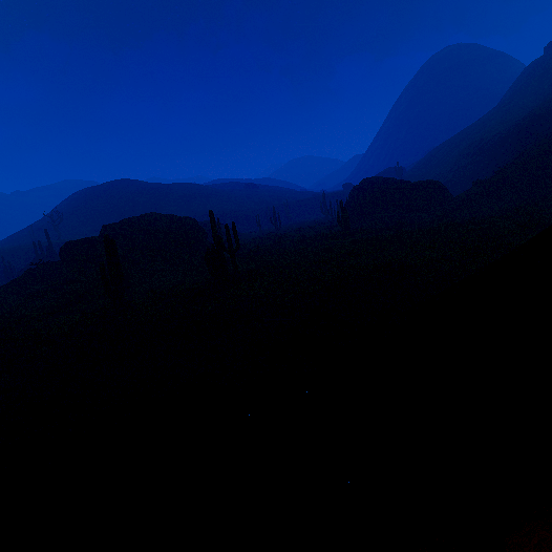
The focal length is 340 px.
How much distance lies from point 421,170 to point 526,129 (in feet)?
105

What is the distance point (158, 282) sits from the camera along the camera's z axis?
71.1ft

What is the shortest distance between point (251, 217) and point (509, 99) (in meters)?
58.5

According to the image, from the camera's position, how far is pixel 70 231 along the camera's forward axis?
7173cm

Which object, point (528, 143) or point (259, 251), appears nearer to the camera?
point (259, 251)

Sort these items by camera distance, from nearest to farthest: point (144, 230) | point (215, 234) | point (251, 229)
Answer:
point (215, 234) < point (144, 230) < point (251, 229)

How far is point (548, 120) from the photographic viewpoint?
38.7 meters

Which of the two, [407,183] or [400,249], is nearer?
[400,249]

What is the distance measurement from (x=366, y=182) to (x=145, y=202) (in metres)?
57.8

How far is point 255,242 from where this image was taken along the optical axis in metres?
38.0

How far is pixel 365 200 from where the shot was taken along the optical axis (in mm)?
37272

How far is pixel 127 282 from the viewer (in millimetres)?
21485

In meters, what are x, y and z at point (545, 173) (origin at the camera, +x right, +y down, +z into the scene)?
(22.90, -8.71, 28.52)

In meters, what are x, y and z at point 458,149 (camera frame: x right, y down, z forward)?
(33.87, -23.54, 62.15)

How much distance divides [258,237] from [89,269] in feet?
74.2

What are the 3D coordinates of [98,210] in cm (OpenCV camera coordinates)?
(-4170, -1531, 7782)

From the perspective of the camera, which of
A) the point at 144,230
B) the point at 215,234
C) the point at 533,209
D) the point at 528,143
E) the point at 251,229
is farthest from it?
the point at 251,229

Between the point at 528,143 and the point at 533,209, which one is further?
the point at 528,143

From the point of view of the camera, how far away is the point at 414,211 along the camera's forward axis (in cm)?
3454

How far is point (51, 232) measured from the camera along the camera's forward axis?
72136 millimetres

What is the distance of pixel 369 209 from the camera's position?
1450 inches

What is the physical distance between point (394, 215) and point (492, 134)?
103 ft

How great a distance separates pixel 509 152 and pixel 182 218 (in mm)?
37754
